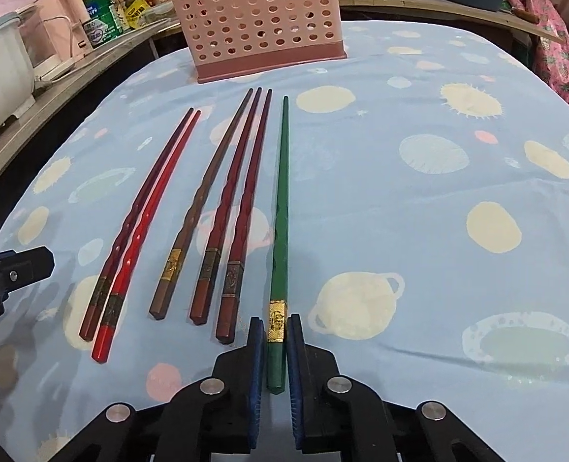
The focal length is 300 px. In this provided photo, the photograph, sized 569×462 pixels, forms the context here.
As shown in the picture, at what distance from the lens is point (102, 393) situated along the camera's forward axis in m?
0.116

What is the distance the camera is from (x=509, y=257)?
126 mm

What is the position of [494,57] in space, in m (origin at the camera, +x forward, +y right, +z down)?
(0.310, 0.305, -0.258)

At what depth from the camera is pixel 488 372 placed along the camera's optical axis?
0.095m

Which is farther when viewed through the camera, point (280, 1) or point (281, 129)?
point (280, 1)

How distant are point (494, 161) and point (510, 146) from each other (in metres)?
0.032

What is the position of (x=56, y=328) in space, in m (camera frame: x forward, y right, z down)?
(0.145, -0.143, 0.059)

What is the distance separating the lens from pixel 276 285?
5.49 inches

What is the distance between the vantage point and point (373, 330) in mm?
119

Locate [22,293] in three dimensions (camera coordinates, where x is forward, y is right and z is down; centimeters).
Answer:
(17.0, -20.5, 4.5)

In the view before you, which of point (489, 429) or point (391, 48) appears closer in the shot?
point (489, 429)

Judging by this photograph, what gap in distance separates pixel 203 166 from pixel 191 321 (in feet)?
0.401

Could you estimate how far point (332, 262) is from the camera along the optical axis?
145 mm

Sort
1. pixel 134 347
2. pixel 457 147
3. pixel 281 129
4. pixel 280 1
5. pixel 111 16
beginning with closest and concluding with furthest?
pixel 134 347
pixel 457 147
pixel 281 129
pixel 280 1
pixel 111 16

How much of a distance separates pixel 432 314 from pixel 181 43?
2.904 ft

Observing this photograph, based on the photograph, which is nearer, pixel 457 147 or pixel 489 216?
pixel 489 216

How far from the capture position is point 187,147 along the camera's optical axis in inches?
9.41

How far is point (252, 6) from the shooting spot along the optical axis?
10.47 inches

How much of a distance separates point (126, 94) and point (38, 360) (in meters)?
0.405

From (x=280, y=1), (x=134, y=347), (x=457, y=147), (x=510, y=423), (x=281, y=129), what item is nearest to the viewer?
(x=510, y=423)

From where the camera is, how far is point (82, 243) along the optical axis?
19.0cm

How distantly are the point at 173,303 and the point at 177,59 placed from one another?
48.8cm

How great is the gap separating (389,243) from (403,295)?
0.097 ft
